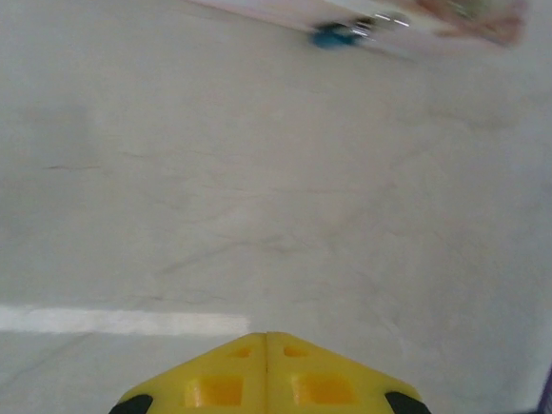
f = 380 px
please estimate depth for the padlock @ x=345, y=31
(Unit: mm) 252 mm
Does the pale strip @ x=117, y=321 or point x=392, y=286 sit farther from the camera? Point x=392, y=286
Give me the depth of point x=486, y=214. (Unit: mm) 454 mm
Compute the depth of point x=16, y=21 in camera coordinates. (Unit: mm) 199 mm
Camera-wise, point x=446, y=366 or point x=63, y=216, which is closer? Point x=63, y=216
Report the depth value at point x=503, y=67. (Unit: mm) 415 mm
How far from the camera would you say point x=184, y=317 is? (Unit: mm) 283 mm
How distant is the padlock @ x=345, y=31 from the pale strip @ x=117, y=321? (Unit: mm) 254 mm
